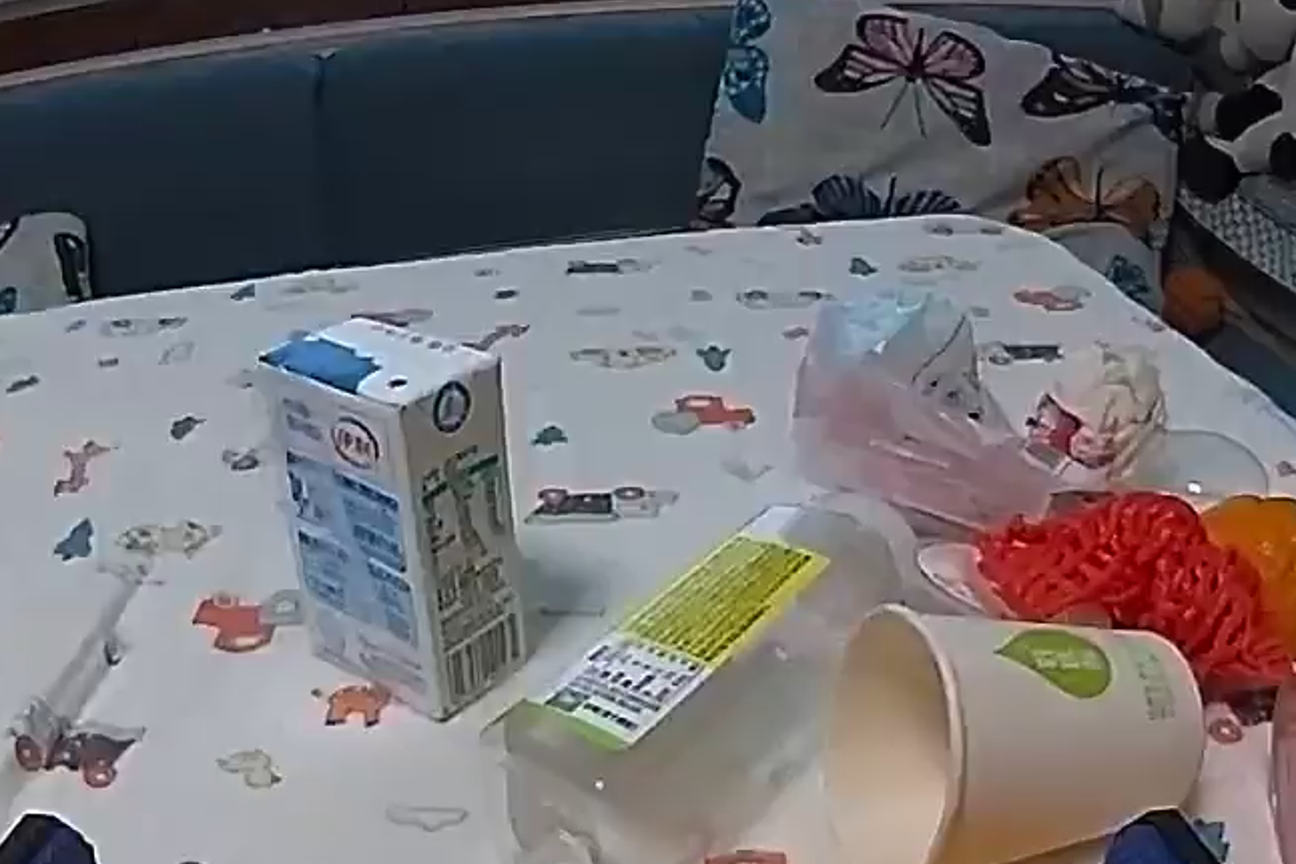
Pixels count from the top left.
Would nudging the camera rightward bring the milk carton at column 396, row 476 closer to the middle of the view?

no

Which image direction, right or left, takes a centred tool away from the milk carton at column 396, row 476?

right

